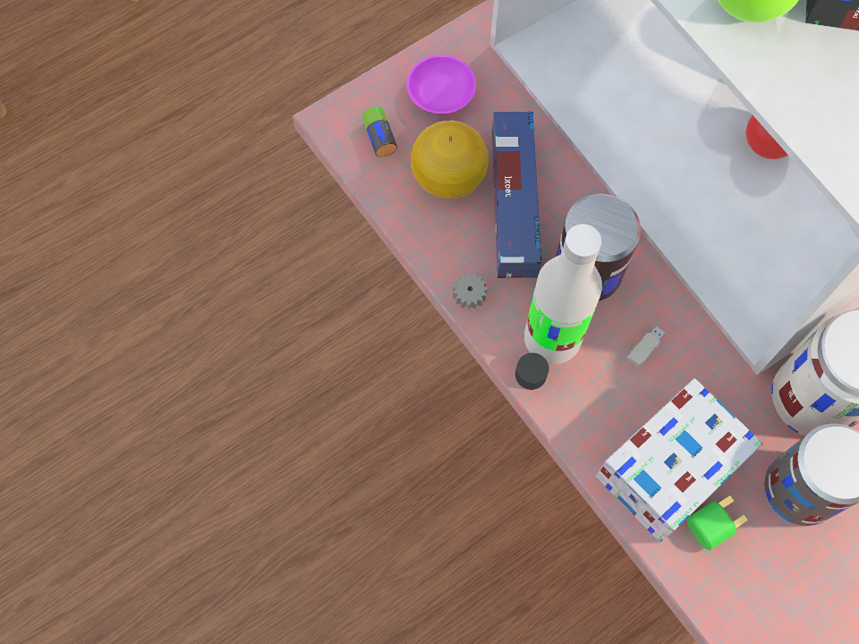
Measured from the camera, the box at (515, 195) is 1.127 m away.
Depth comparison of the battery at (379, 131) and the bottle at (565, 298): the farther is the battery.
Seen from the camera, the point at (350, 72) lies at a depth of 2.200 m.
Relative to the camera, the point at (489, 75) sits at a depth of 1.227 m.
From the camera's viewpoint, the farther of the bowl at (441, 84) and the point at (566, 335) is the bowl at (441, 84).
